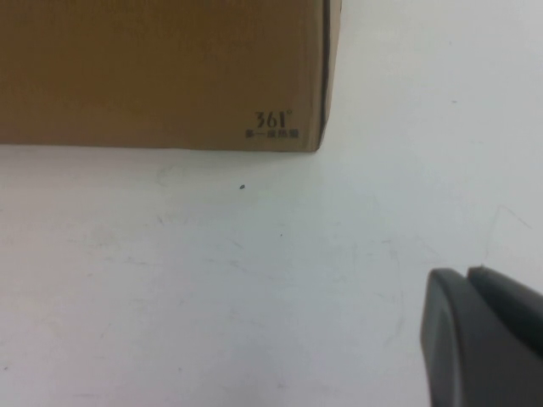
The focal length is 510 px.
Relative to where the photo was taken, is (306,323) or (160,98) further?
(160,98)

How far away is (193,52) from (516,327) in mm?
249

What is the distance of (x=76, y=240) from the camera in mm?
298

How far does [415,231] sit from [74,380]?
0.599 feet

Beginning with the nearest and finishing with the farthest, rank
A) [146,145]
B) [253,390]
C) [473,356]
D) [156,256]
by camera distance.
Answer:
[473,356]
[253,390]
[156,256]
[146,145]

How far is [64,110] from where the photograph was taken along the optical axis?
352 mm

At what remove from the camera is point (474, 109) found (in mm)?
349

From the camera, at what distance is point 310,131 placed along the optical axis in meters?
0.321

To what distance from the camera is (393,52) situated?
420 mm

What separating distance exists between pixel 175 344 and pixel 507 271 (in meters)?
0.161

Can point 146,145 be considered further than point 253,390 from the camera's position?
Yes

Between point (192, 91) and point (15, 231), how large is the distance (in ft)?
0.445

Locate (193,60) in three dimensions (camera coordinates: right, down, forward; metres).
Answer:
(-0.042, -0.087, 0.299)

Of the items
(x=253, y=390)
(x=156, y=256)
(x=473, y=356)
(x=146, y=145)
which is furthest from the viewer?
(x=146, y=145)

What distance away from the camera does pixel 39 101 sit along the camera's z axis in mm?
354

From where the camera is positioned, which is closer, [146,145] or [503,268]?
[503,268]

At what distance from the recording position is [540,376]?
72mm

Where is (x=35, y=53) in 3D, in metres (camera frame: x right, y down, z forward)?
(-0.141, -0.096, 0.318)

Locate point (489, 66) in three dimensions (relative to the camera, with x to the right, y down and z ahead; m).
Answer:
(0.169, -0.107, 0.386)

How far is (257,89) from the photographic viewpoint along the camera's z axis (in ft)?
1.000

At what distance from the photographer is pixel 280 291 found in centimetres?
25.3

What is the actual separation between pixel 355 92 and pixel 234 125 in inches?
4.23

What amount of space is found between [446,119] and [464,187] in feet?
0.230
